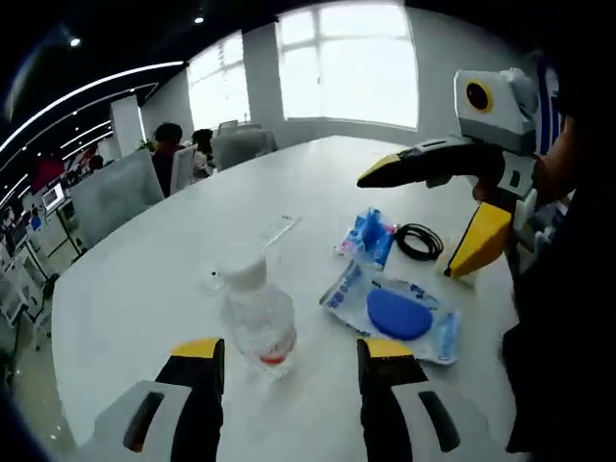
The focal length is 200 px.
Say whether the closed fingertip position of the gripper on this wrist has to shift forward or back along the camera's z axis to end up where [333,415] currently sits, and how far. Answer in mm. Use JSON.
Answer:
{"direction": "forward", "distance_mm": 46}

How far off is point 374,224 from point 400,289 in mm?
149

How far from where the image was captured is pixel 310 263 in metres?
0.375

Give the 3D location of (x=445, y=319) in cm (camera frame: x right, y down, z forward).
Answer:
(21.7, 11.3, 23.5)

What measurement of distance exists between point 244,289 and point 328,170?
0.748 metres

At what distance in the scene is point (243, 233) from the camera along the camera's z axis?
18.68 inches

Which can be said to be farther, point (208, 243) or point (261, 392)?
point (208, 243)

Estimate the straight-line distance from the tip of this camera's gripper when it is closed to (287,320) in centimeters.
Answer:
3.5

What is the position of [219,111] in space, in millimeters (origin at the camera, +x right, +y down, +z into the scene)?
(-1530, -2511, 3068)

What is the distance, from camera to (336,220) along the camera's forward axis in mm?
481

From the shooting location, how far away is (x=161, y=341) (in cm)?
25.1

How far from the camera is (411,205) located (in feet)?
1.724

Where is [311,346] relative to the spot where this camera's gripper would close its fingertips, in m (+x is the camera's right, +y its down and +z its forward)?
(0.017, 0.086, 0.122)

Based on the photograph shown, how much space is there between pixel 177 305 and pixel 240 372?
179 mm

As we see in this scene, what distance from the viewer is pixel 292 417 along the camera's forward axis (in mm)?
172

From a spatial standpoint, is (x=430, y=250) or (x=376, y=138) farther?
(x=376, y=138)

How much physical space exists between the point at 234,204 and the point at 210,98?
155.11 inches

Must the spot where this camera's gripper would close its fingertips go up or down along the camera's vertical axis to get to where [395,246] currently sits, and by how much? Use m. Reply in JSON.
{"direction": "up", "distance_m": 0.044}

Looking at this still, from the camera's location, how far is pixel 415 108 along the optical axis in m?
1.556

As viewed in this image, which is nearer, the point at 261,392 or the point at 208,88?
the point at 261,392

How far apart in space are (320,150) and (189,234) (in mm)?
902

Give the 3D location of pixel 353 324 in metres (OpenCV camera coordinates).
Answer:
(0.072, 0.110, 0.255)

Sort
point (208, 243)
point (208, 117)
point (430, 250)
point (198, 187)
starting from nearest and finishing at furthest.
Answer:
point (430, 250) → point (208, 243) → point (198, 187) → point (208, 117)

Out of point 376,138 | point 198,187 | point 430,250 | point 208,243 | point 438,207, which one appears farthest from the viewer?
point 376,138

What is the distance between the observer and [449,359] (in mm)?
182

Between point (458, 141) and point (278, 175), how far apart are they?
0.717 meters

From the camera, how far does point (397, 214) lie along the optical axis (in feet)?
1.611
